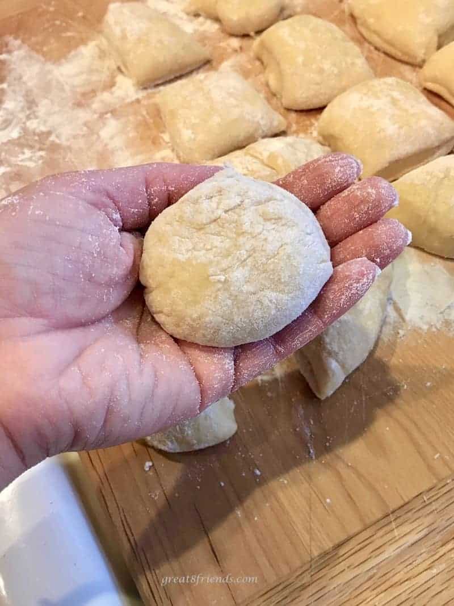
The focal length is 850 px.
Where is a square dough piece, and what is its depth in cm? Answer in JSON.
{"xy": [215, 116], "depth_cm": 45.9}
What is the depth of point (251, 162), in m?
0.433
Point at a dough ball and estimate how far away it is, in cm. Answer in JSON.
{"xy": [233, 262], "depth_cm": 32.3}
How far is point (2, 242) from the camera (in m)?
0.306
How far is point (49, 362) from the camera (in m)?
0.299
